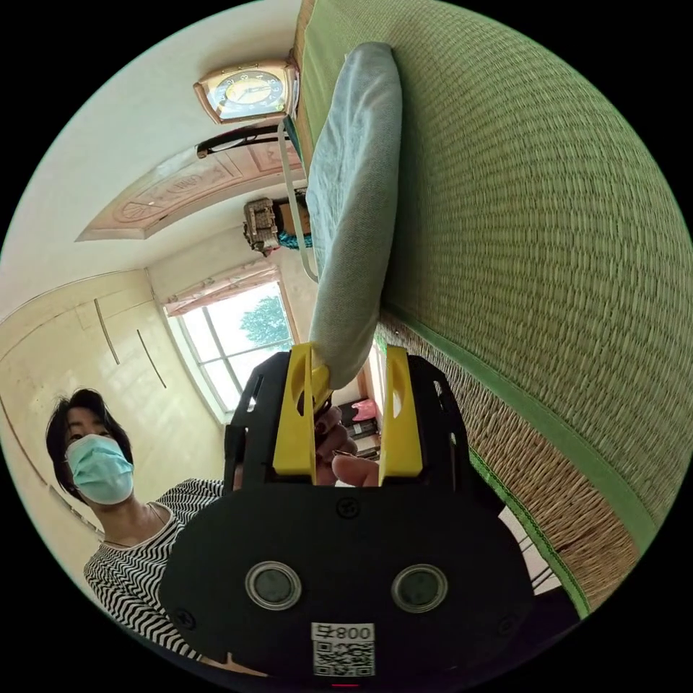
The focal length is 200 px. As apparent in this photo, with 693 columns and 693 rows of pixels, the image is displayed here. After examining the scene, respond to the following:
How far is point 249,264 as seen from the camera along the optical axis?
97.87 inches

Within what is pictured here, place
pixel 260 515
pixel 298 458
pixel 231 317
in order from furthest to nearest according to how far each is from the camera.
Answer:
pixel 231 317 > pixel 298 458 > pixel 260 515

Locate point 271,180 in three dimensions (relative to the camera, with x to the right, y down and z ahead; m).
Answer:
(-0.681, -1.507, 1.308)

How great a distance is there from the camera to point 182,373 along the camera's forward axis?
9.394ft

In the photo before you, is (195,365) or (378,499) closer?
(378,499)

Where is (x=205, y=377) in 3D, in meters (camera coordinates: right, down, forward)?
(-2.804, 0.471, 3.358)

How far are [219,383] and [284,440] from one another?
171.37 inches

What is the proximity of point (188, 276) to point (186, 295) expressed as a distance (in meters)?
0.287

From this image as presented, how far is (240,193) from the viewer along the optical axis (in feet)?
4.299

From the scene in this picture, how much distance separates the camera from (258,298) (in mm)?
2927

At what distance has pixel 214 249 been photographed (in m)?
2.276

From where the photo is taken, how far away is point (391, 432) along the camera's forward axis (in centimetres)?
7.1

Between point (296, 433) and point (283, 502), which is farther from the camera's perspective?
point (296, 433)

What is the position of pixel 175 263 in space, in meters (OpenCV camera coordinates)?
(-2.589, -1.339, 2.182)

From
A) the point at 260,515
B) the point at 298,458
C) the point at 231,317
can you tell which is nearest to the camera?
the point at 260,515

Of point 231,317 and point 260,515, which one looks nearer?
point 260,515

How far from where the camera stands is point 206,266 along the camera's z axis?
93.05 inches

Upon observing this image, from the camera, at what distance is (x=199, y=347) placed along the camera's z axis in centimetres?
311.3

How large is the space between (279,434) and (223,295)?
10.706 feet

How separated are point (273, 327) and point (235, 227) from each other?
1674mm

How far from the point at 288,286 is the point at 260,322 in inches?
31.73

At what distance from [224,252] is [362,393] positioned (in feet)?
10.603

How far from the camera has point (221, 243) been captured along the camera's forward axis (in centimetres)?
227.0
